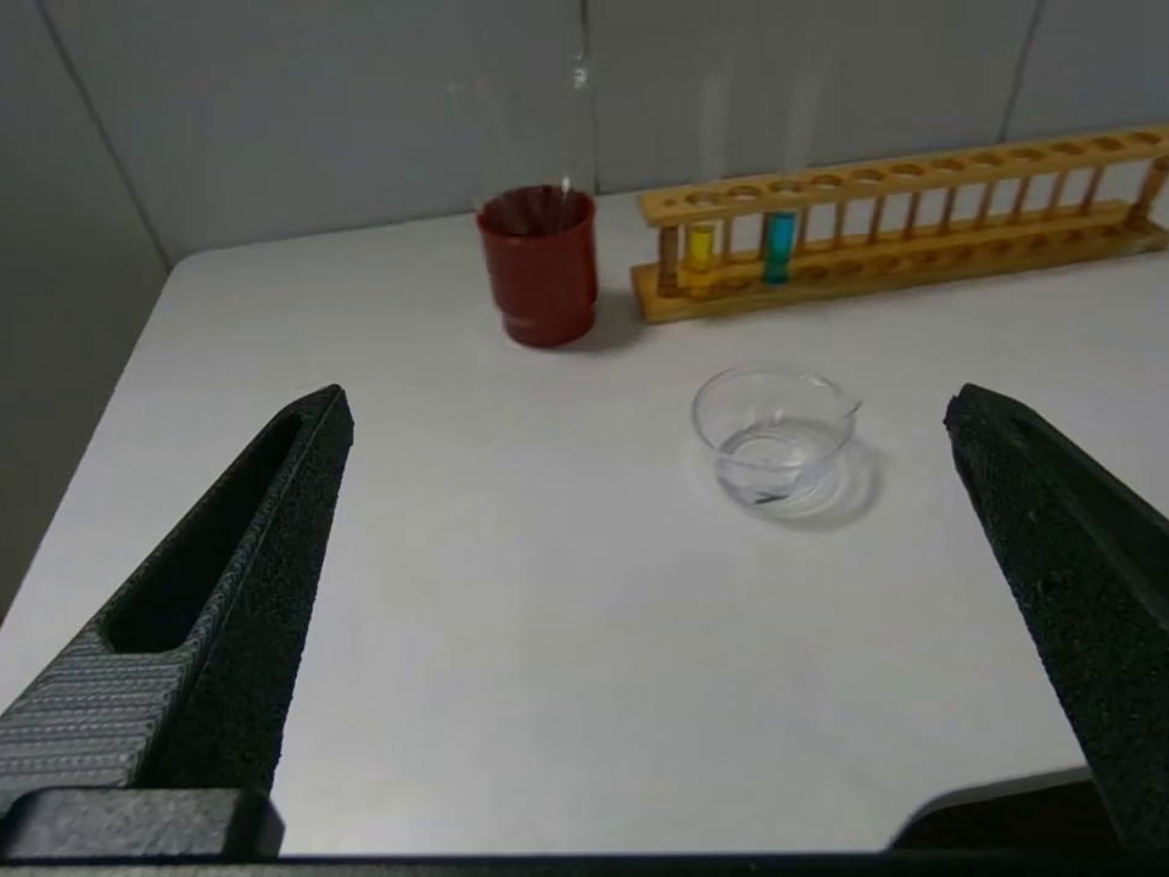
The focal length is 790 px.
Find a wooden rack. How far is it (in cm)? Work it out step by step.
Pixel: (862, 260)
Opposite edges: (659, 256), (1163, 184)
Apparent span = √((1163 - 659)² + (256 - 184)²) = 509 px
Physical span ≈ 38.1 cm
Distance from the camera = focal length · physical span / apparent span = 790 · 38.1 / 509 = 59.1 cm
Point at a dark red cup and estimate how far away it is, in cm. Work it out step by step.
Pixel: (532, 221)
Opposite edges: (534, 187), (539, 346)
Apparent span = √((539 - 534)² + (346 - 187)²) = 159 px
Physical span ≈ 11.3 cm
Distance from the camera = focal length · physical span / apparent span = 790 · 11.3 / 159 = 56.1 cm
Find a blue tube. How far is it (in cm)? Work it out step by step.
Pixel: (781, 221)
Opposite edges: (775, 284), (783, 210)
Apparent span = √((783 - 775)² + (284 - 210)²) = 74 px
Physical span ≈ 5.5 cm
Distance from the camera = focal length · physical span / apparent span = 790 · 5.5 / 74 = 58.7 cm
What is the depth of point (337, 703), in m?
0.372
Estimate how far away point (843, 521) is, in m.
0.426
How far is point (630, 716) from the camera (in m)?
0.355
